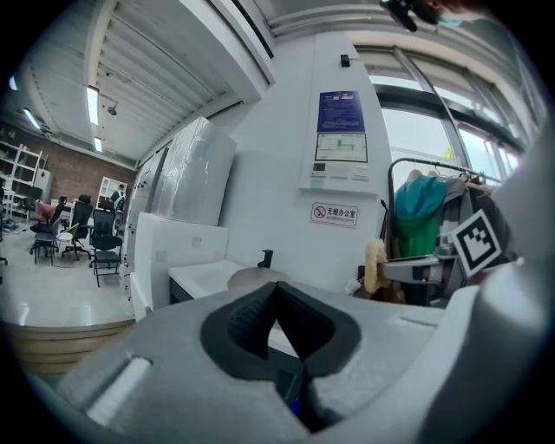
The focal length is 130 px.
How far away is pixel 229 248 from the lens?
2.988ft

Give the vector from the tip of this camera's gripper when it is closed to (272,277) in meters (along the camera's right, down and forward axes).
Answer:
(-0.023, 0.236, 0.501)

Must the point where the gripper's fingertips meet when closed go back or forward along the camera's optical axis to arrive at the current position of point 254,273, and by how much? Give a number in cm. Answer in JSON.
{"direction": "forward", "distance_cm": 49.3}

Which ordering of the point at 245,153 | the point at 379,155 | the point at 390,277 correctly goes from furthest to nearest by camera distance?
the point at 245,153 > the point at 379,155 > the point at 390,277

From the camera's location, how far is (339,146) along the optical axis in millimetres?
666

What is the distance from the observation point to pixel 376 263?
0.173 m

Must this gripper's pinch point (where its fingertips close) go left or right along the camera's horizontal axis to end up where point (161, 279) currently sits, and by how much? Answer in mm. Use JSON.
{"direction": "left", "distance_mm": 581}

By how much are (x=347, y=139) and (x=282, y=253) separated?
79.0 centimetres

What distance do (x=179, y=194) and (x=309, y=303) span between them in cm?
80.4

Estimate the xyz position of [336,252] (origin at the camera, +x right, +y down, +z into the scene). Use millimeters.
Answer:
(322, 181, 641)

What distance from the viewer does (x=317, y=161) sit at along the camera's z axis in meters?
0.709

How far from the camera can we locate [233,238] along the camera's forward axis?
2.980ft

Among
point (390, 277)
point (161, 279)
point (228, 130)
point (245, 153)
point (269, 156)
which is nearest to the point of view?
point (390, 277)

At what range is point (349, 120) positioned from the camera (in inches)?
25.86

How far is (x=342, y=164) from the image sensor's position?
0.646m

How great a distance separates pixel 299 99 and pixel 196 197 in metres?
1.142

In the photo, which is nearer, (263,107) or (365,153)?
(365,153)

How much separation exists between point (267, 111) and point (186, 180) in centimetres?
94.7

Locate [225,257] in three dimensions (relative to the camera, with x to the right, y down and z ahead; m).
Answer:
(-0.367, 0.285, 0.909)

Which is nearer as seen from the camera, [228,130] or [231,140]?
[231,140]

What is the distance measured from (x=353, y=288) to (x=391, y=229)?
32.2cm

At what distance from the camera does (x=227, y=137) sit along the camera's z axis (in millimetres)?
867

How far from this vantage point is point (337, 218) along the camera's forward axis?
66.7 cm

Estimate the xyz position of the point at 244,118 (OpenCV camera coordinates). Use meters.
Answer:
(-0.320, -1.015, 1.115)

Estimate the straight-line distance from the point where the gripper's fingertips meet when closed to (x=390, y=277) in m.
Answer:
0.172

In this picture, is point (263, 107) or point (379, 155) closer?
point (379, 155)

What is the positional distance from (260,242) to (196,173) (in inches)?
22.98
